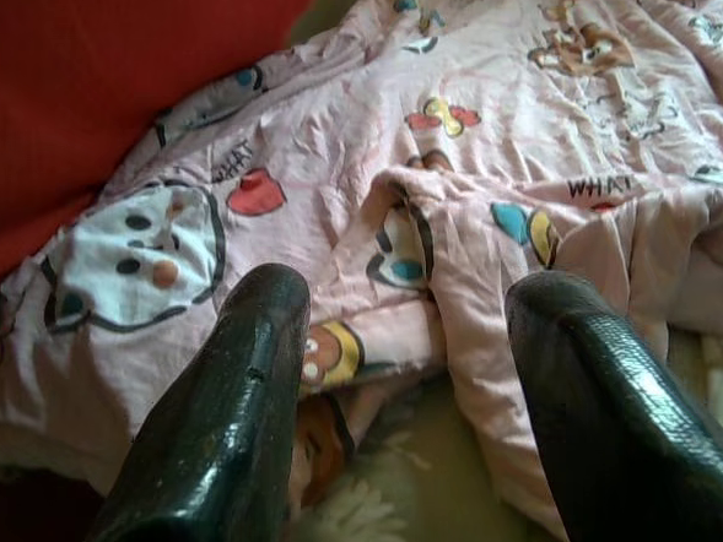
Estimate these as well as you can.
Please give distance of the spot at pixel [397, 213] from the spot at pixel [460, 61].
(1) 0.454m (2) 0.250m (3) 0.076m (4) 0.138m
1
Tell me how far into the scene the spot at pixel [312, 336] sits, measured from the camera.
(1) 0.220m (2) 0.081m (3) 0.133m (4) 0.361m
4
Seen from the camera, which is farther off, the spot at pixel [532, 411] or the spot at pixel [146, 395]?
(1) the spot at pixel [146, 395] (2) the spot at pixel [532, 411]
1
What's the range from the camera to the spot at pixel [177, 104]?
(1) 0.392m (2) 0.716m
2
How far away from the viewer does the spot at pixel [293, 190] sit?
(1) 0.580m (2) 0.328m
1
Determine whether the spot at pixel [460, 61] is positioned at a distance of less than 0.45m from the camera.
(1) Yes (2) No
2
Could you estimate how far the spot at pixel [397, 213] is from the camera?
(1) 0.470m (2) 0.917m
1
